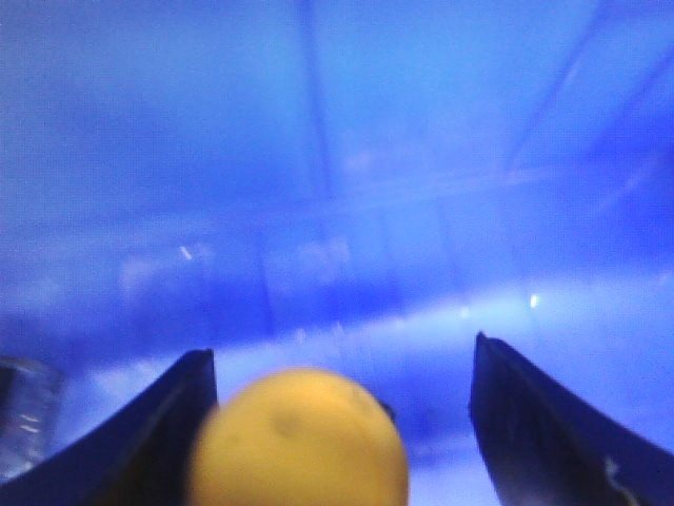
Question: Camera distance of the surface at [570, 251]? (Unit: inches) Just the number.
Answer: 7.7

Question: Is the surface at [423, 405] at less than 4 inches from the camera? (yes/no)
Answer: no

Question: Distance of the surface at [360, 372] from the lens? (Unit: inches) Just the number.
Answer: 7.3

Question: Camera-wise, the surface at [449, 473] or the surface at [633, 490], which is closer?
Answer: surface at [633, 490]

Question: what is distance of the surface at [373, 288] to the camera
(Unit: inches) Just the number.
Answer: 7.6

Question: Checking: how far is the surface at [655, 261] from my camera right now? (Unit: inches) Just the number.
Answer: 7.6

